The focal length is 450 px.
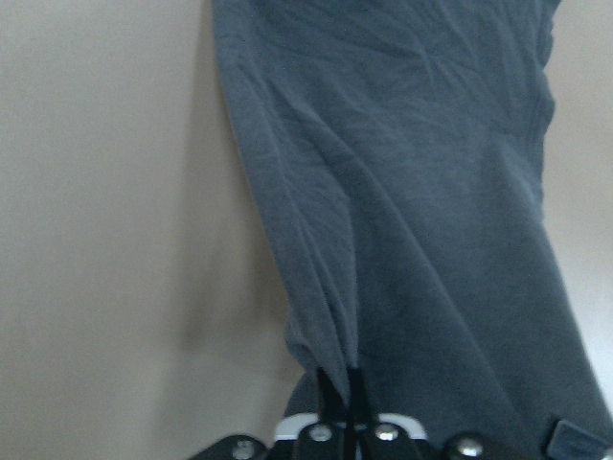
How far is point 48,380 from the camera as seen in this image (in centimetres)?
19.4

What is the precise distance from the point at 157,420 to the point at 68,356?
0.051 m

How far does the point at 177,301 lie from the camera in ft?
0.742

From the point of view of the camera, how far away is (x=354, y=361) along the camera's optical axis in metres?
0.229

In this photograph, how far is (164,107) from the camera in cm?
23.8

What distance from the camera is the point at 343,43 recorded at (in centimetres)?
37.3

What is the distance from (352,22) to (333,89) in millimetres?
69

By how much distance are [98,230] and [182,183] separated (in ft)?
0.158

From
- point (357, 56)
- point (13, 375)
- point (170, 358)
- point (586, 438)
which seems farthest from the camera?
point (357, 56)

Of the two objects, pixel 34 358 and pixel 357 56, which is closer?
pixel 34 358

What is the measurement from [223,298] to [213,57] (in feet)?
0.450

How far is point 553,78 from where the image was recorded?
436mm

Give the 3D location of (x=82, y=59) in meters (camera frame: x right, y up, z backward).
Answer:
(-0.112, 0.086, -0.222)

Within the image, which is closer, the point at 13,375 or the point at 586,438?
the point at 13,375

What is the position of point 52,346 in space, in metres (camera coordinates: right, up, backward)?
(-0.113, -0.051, -0.197)

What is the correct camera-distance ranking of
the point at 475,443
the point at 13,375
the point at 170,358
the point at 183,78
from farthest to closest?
1. the point at 183,78
2. the point at 170,358
3. the point at 13,375
4. the point at 475,443

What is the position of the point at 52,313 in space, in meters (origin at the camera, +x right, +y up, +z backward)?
(-0.114, -0.037, -0.199)

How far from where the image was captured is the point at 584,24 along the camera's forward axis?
490mm

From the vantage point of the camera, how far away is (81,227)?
8.24 inches

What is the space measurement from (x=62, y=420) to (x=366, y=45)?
0.343 m

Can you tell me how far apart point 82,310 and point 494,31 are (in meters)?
0.455

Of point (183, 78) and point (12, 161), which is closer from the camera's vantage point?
point (12, 161)

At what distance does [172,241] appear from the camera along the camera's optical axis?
22.9 centimetres
